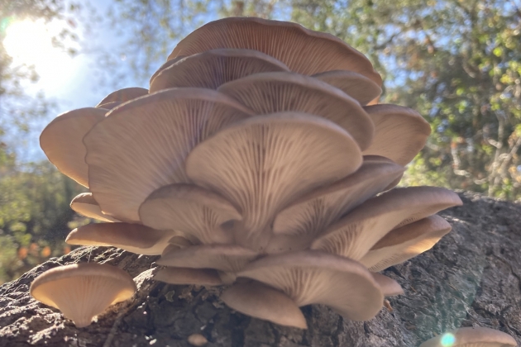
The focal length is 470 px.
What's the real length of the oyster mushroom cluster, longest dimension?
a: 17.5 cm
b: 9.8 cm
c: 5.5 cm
a: 17.5 cm
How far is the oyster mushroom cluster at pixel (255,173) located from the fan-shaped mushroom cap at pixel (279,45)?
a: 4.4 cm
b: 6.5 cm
b: 6.5 cm
